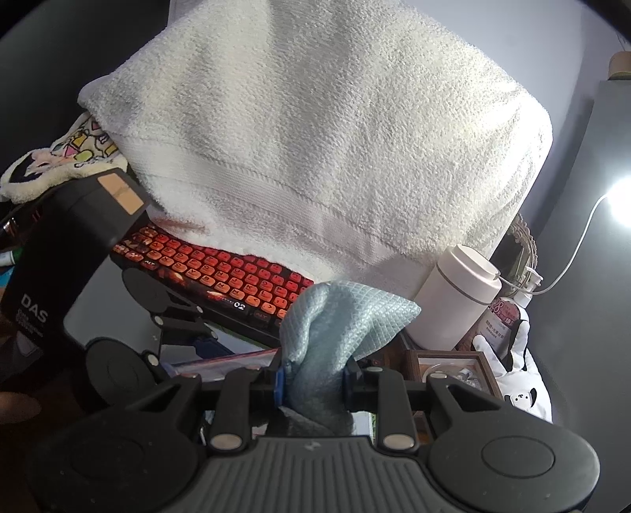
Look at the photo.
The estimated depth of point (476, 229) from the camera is 371 mm.
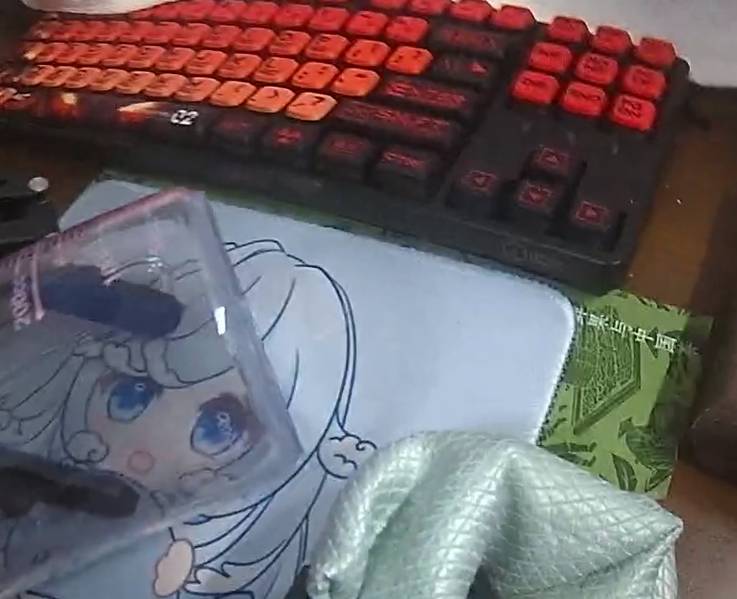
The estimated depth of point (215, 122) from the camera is 239 mm.
